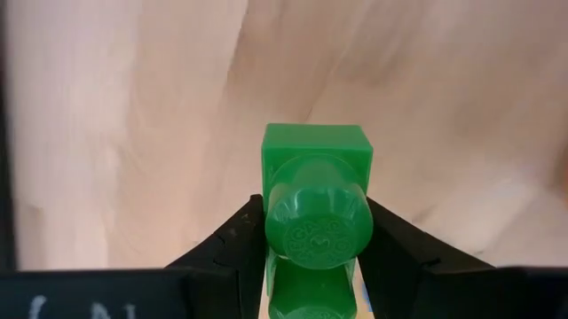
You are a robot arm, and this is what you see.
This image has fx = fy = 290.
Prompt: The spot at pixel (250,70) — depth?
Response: 14.0 cm

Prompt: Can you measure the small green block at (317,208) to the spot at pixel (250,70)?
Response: 9.5 cm

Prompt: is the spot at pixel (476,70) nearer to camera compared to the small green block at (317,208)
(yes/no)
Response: no

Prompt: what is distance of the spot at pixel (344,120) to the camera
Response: 14.8 cm

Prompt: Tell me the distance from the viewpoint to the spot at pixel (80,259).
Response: 20.7 cm

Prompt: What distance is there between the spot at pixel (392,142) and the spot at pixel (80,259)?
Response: 22.8 cm

